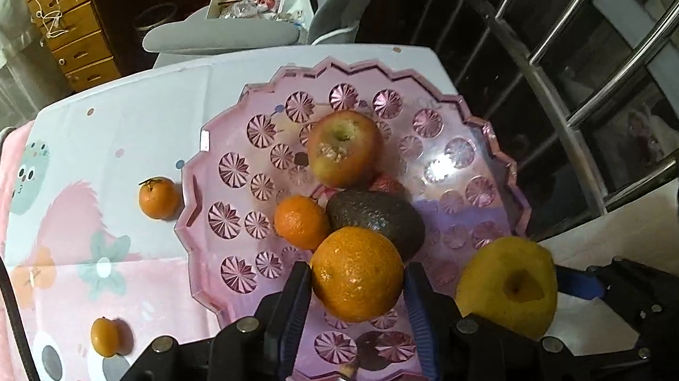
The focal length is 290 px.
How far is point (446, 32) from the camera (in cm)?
54.7
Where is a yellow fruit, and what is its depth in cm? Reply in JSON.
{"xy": [509, 285], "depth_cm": 14.1}
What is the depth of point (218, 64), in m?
0.32
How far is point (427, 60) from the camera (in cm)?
38.5
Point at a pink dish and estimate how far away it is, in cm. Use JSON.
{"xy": [443, 153], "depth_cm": 27.4}
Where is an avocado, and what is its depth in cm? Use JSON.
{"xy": [377, 210], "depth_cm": 21.7}
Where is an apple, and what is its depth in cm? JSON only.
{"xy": [345, 144], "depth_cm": 22.4}
